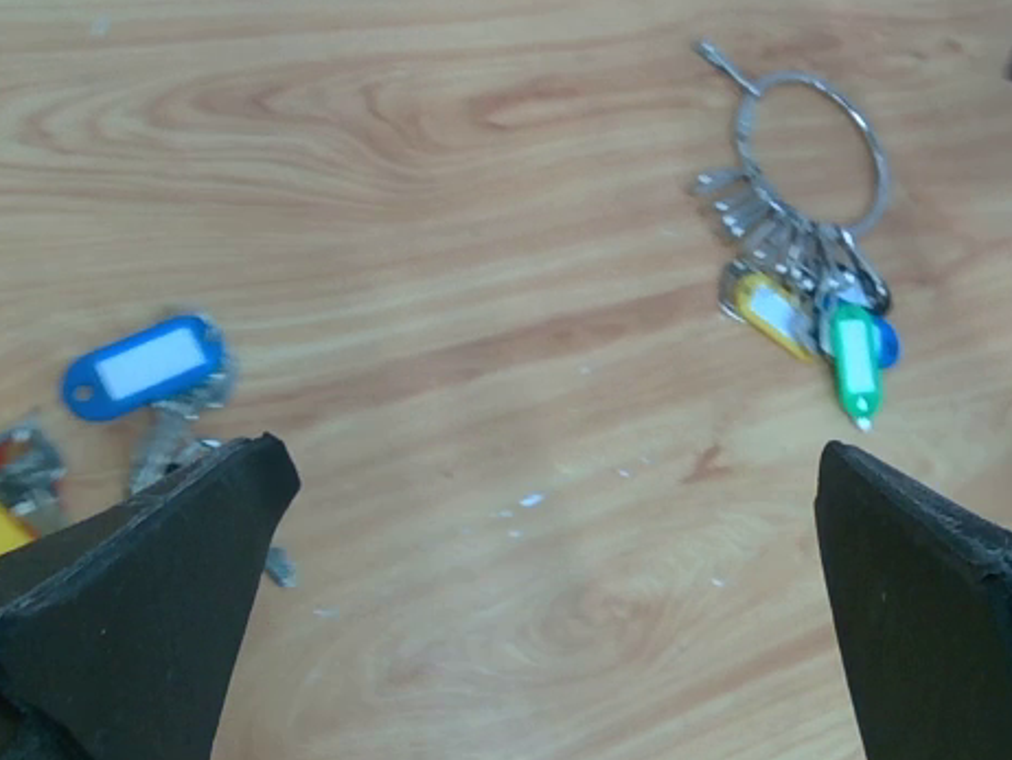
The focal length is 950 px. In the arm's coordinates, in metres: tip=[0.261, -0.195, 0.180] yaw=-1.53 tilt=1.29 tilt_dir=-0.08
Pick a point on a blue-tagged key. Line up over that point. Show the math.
Blue-tagged key: pixel (141, 366)
Going straight down, the gripper lands at: (340, 589)
Offset right in the image ≈ -0.068 m
Offset up in the image ≈ 0.061 m
Image right, in the arm's axes = (cos(yaw), sin(yaw)) = (cos(-1.53), sin(-1.53)) = (0.041, -0.999)
Image up, in the arm's axes = (-sin(yaw), cos(yaw)) = (0.999, 0.041)
Move = offset right · image right + offset up · image up = -0.068 · (0.041, -0.999) + 0.061 · (0.999, 0.041) = (0.058, 0.070) m
Target = tip + move = (0.261, -0.195) + (0.058, 0.070) = (0.319, -0.125) m
Length of the move = √(0.058² + 0.070²) = 0.091 m
Lined up already (within 0.02 m)? 0.091 ≥ 0.02, so no
